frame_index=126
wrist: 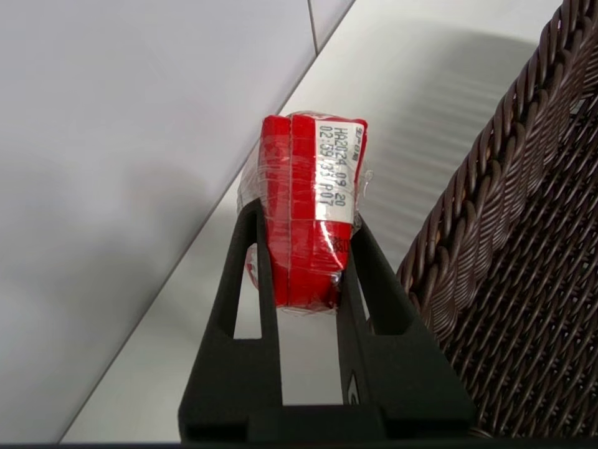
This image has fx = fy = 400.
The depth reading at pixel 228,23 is 25.2 cm.
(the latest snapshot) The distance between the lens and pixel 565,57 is 19.5 cm.
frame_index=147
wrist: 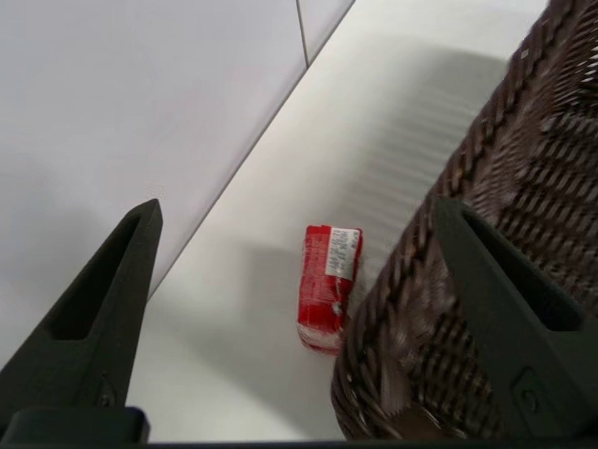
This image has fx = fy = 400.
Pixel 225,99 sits 29.1 cm from the camera.
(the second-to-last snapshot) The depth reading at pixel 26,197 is 18.6 cm.
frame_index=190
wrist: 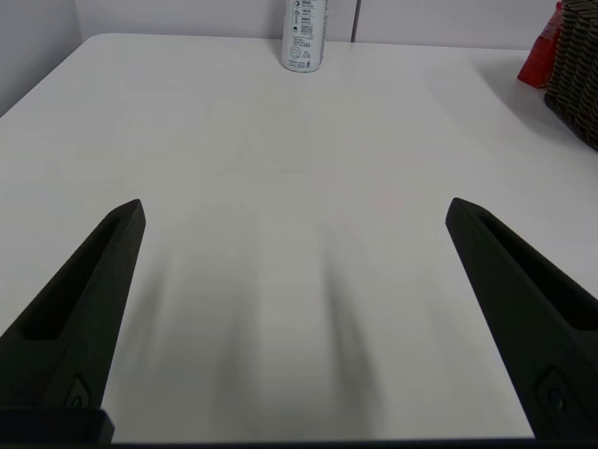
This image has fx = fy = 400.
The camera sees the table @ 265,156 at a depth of 34.0 cm.
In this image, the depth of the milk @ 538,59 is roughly 48.5 cm.
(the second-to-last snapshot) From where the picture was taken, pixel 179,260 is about 30.4 cm away.
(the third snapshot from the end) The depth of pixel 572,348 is 21.6 cm.
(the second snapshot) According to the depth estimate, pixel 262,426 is 24.8 cm from the camera.
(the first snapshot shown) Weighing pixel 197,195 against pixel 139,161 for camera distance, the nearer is pixel 139,161.
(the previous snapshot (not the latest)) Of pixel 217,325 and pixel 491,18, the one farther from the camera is pixel 491,18.
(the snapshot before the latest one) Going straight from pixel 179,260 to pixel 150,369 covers 8.1 cm.
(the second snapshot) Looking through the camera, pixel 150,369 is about 27.2 cm away.
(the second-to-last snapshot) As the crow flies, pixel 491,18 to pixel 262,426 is 37.3 cm.
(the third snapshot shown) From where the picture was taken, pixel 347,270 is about 25.0 cm away.
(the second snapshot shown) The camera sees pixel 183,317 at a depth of 28.5 cm.
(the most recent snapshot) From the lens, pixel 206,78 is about 45.4 cm away.
